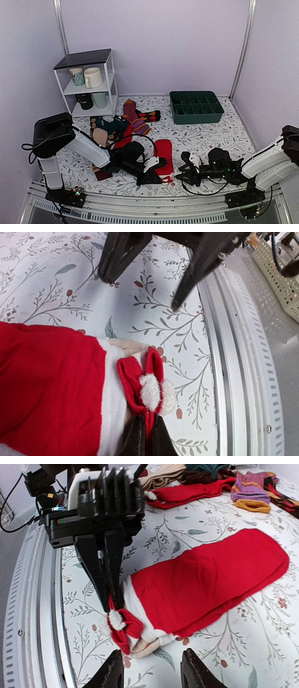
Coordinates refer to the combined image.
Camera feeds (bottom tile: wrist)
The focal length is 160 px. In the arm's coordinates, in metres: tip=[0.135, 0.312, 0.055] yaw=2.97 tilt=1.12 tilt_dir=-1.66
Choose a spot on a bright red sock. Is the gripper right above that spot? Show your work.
Bright red sock: at (210, 576)
Where the gripper would land: (160, 663)
Error right in the picture ≈ 0.058 m
Error up in the picture ≈ 0.081 m
Picture right, in the arm's axes = (cos(yaw), sin(yaw)) = (cos(2.97), sin(2.97)) = (-0.985, 0.171)
Picture up, in the arm's axes = (-sin(yaw), cos(yaw)) = (-0.171, -0.985)
Move = error right × picture right + error up × picture up = 0.058 × (-0.985, 0.171) + 0.081 × (-0.171, -0.985) = (-0.071, -0.070) m
Target = tip + move = (0.135, 0.312) + (-0.071, -0.070) = (0.064, 0.242) m
Length of the move = √((-0.071)² + (-0.070)²) = 0.100 m
Lined up (within 0.02 m)? 0.100 ≥ 0.02, so no
